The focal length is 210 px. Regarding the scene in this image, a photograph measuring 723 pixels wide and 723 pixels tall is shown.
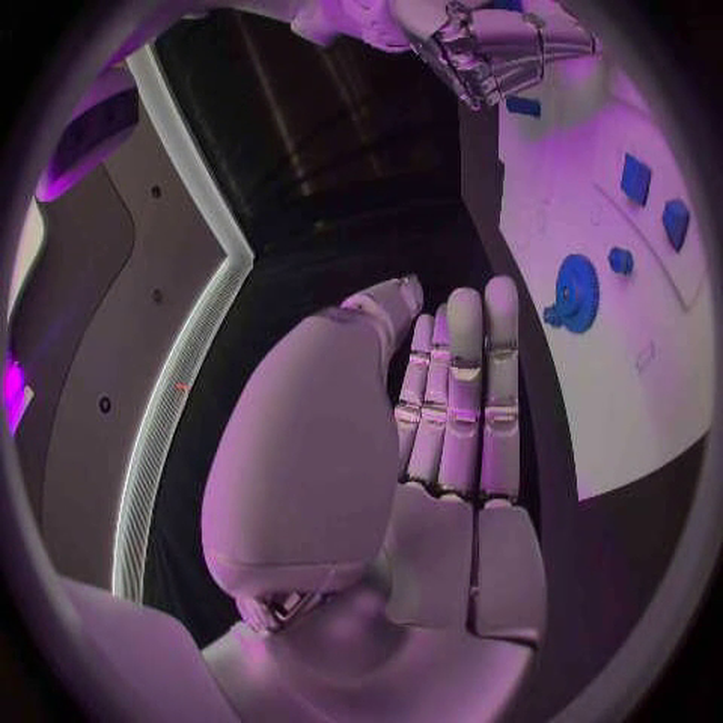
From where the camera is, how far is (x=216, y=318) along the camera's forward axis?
1.34 meters

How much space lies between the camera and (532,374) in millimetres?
253

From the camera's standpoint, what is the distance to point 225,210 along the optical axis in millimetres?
1421

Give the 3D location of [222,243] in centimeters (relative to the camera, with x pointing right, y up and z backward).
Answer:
(-124.1, 82.3, -142.2)

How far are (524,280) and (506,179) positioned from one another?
0.14 m

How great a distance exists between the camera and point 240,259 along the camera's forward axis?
1.57 m

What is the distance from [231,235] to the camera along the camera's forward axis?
1491mm

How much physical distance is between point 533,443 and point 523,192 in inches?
11.79

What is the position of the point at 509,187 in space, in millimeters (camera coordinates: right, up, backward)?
(235, 224, -234)

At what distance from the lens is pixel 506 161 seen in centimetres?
21.7

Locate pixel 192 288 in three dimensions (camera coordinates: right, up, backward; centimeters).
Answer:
(-136.8, 46.0, -124.5)

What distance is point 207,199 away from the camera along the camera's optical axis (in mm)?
1261

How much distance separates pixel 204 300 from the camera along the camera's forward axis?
1.28 metres

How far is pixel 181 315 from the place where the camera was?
1168 mm
